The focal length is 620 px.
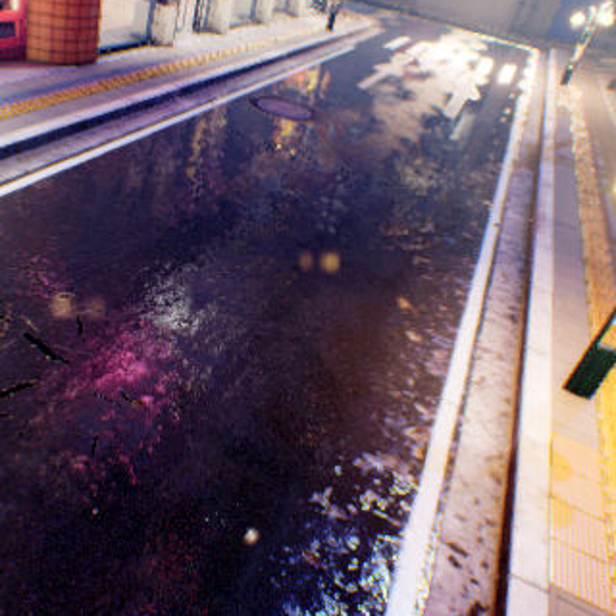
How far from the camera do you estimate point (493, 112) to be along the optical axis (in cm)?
1583

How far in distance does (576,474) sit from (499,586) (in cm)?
129

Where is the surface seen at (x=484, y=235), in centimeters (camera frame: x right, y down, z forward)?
(235, -102, 897)

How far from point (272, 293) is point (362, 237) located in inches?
82.0

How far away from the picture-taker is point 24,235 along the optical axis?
587 cm

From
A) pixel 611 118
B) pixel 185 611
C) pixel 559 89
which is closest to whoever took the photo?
pixel 185 611

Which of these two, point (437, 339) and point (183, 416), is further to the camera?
point (437, 339)

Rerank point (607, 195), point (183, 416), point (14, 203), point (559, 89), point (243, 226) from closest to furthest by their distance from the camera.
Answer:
point (183, 416) → point (14, 203) → point (243, 226) → point (607, 195) → point (559, 89)

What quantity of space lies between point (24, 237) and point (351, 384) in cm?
351

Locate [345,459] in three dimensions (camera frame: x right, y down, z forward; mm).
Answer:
(236, 1100, 4671)

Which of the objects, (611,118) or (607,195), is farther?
(611,118)

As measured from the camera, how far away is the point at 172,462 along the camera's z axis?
4.15m

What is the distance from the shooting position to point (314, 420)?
4.91 m

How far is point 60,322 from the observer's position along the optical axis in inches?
196

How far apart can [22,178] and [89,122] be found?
1.96 meters

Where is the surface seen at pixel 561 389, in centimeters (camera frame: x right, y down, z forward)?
(215, 70, 585)

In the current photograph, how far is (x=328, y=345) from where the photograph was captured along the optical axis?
19.0 feet

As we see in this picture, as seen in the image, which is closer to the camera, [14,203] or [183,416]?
[183,416]

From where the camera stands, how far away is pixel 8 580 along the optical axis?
3174mm

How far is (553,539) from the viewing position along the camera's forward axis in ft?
14.2

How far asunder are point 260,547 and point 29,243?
3793mm

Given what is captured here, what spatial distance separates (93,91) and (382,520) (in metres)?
8.08

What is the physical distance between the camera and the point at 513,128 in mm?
14891
